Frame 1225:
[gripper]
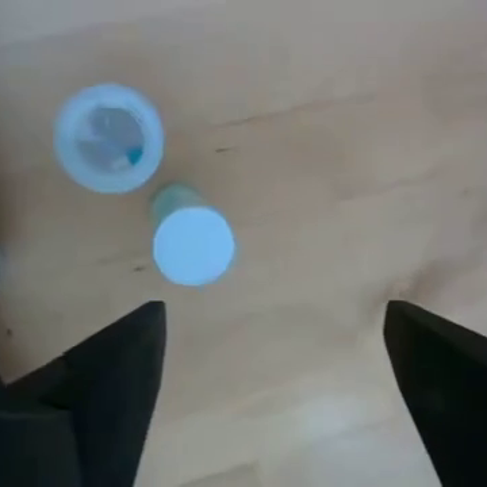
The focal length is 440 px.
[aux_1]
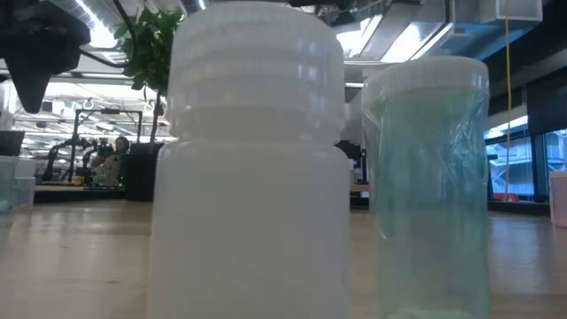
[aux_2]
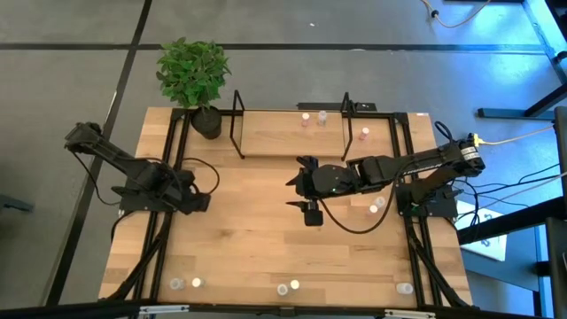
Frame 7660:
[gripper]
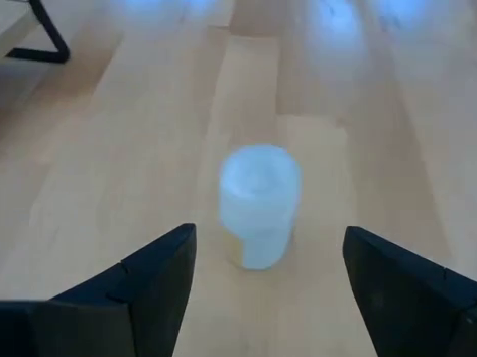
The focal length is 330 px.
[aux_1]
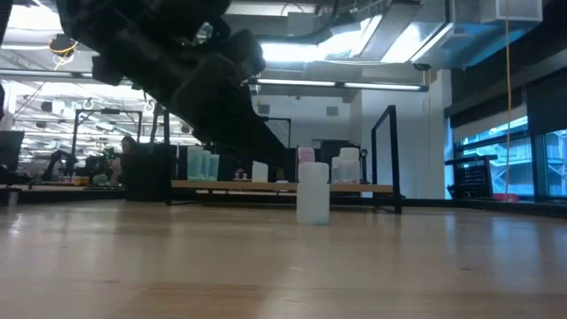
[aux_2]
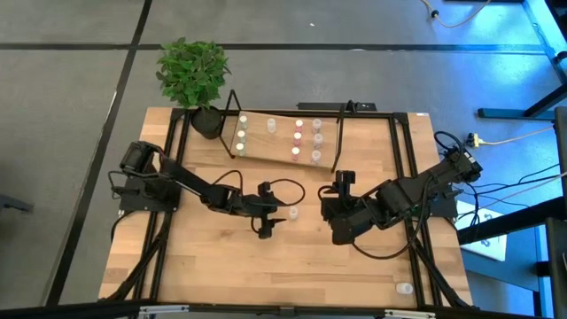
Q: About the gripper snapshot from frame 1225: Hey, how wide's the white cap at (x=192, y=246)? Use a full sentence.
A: To grasp the white cap at (x=192, y=246), the gripper must open about 2.6 centimeters.
